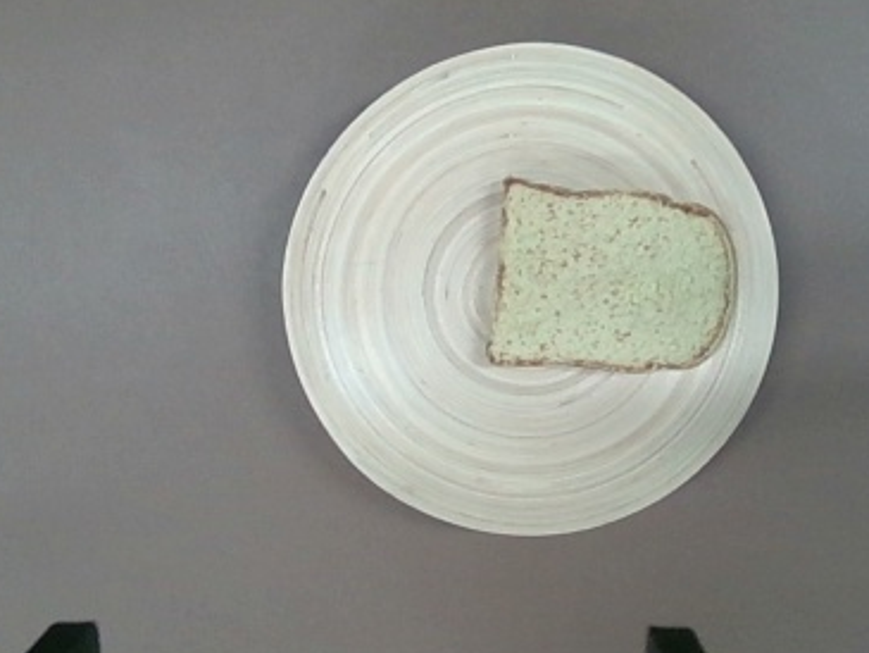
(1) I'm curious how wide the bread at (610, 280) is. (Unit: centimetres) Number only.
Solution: 14.5
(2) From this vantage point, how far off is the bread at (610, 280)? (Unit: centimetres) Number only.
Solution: 57.2
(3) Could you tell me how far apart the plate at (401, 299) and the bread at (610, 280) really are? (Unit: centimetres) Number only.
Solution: 13.4
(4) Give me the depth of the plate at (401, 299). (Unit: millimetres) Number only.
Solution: 600
